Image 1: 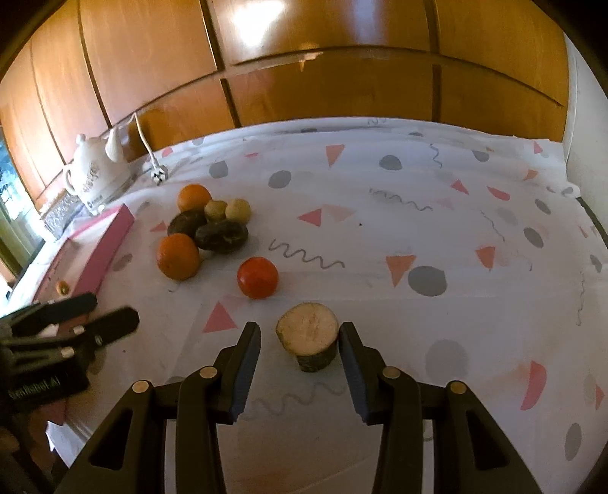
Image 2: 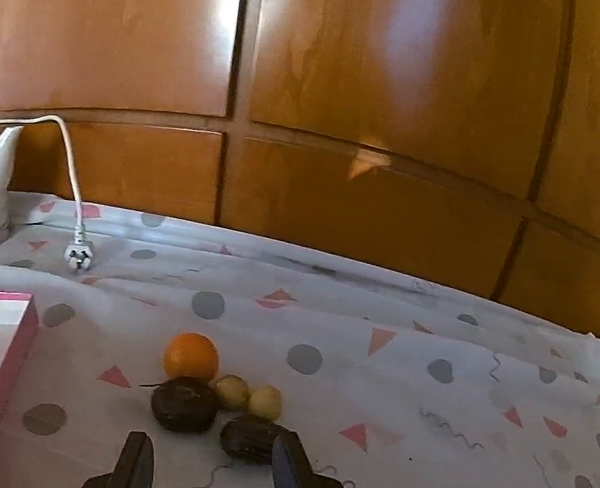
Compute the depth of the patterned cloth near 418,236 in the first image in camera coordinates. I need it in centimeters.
The camera sees the patterned cloth near 418,236 in the first image at a depth of 17.8cm.

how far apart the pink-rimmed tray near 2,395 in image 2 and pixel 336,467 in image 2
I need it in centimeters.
The vector from the pink-rimmed tray near 2,395 in image 2 to pixel 336,467 in image 2 has a length of 22.9cm.

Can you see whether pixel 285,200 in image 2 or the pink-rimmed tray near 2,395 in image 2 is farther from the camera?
Between pixel 285,200 in image 2 and the pink-rimmed tray near 2,395 in image 2, the one lying at greater depth is pixel 285,200 in image 2.

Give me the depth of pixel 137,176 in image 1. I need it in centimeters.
The camera is separated from pixel 137,176 in image 1 by 44.0cm.

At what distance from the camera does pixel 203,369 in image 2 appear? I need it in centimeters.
Along the camera's viewing axis, pixel 203,369 in image 2 is 26.5cm out.

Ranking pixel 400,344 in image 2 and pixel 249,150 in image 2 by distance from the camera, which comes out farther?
Checking pixel 400,344 in image 2 against pixel 249,150 in image 2, the farther from the camera turns out to be pixel 249,150 in image 2.

